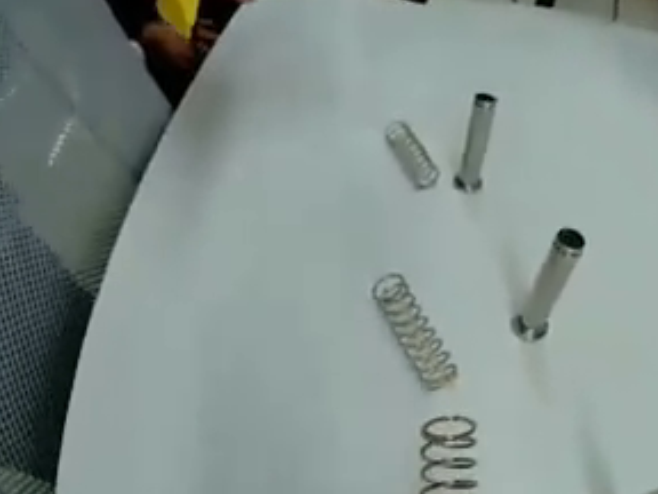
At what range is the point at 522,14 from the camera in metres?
0.51

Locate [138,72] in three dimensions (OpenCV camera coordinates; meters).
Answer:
(-0.144, -0.131, 0.323)

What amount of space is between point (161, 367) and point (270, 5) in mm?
463

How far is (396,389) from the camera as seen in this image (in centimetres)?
18.3

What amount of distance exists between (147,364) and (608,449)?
198mm

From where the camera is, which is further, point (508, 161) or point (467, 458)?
point (508, 161)

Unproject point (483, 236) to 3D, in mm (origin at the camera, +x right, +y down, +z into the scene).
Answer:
(79, -6, 241)

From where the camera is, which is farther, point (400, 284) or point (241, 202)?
point (241, 202)

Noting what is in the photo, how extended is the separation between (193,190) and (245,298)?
9.2 cm

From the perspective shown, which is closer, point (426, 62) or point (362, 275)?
point (362, 275)

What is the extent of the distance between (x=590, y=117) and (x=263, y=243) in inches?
10.69

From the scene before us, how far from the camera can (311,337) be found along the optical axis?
204 millimetres

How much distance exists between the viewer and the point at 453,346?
196 millimetres

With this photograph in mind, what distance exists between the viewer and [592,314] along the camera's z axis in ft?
0.67

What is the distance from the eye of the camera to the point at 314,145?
304mm

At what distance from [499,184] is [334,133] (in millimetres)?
110

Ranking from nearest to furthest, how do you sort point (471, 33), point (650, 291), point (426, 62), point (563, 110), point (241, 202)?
point (650, 291) → point (241, 202) → point (563, 110) → point (426, 62) → point (471, 33)

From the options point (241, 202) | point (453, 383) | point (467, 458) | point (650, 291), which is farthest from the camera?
point (241, 202)

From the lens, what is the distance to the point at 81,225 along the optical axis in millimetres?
258

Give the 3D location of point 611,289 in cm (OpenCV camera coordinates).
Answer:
(14.1, 1.8, 21.4)

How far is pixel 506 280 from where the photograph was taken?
0.22m

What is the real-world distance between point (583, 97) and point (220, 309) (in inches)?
13.22

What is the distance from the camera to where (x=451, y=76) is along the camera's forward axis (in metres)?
0.37
